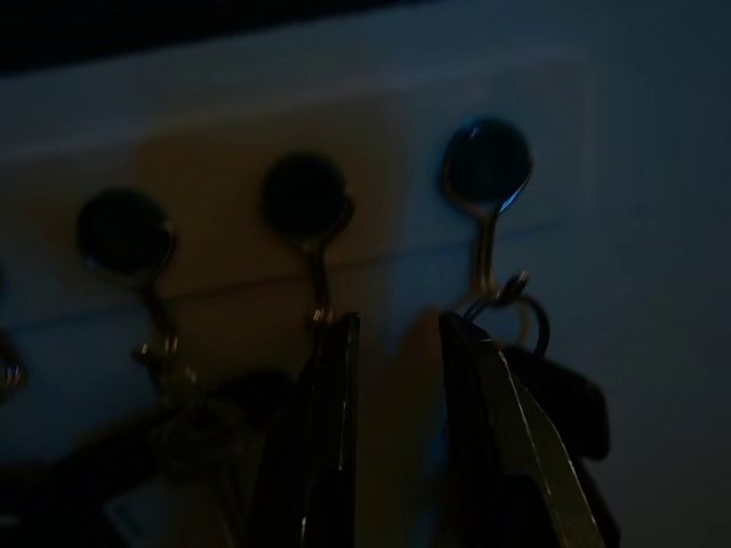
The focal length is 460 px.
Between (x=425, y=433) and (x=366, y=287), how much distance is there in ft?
0.109

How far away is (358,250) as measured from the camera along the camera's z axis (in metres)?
0.104

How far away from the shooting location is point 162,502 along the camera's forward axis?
0.321ft

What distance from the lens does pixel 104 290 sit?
0.101 m

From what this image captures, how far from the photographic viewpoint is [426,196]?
0.106 metres

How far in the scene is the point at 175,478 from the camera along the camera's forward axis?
0.097m

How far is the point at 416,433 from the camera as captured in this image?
3.76 inches

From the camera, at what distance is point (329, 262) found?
0.371 ft

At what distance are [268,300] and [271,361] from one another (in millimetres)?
14

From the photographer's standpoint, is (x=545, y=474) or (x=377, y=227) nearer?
(x=545, y=474)

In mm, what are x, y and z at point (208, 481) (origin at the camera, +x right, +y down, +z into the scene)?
(-34, 44, 98)

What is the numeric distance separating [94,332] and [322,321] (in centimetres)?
5.1

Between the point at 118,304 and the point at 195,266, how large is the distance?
0.065 feet

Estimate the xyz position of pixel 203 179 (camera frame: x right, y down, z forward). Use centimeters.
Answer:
(-3.6, -2.1, 10.1)

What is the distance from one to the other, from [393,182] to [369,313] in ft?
0.098

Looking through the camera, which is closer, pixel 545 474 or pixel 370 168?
pixel 545 474

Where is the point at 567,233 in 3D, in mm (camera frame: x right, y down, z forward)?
(47, -10, 110)

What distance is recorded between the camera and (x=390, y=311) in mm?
104

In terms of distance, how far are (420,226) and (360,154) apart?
0.88 inches

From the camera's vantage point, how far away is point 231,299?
0.333 feet

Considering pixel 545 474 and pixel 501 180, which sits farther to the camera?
pixel 501 180
